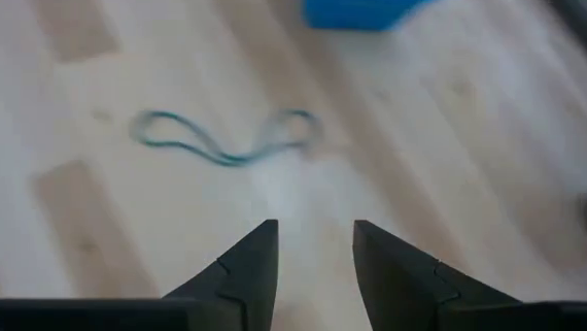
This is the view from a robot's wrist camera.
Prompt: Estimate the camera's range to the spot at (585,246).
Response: 0.318 metres

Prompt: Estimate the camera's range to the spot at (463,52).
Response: 0.364 metres

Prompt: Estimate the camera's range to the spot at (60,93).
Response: 0.238 metres

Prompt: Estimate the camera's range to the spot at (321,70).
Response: 0.306 metres

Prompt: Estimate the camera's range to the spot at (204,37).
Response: 0.285 metres

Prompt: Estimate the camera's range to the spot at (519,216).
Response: 0.310 metres

